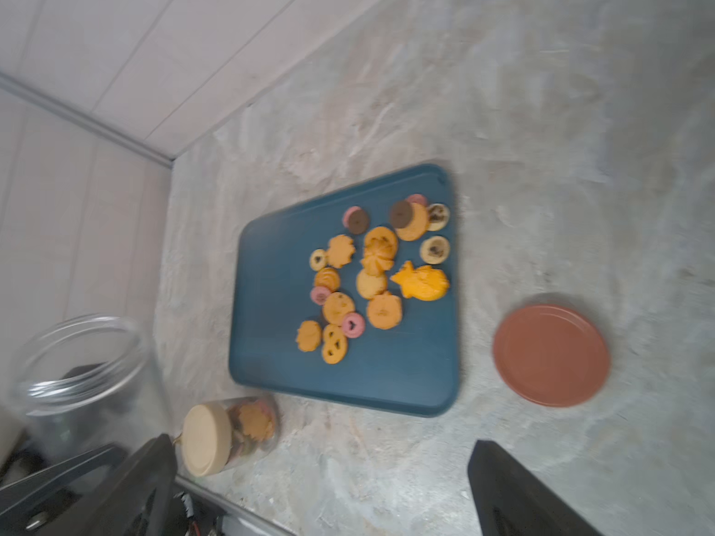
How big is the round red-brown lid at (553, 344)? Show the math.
True span ≈ 8.0 cm
Edges: (537, 402), (564, 308)
Span in the image = √((564 − 537)² + (402 − 308)²) = 98 px
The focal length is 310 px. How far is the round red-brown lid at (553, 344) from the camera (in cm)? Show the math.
Depth = focal length × true span / span in the image = 310 × 8.0 / 98 = 25.3 cm
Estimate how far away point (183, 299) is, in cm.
70.4
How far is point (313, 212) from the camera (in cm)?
48.9
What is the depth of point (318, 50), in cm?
55.1
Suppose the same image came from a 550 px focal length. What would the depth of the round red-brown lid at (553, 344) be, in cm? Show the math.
Depth = focal length × true span / span in the image = 550 × 8.0 / 98 = 44.9 cm
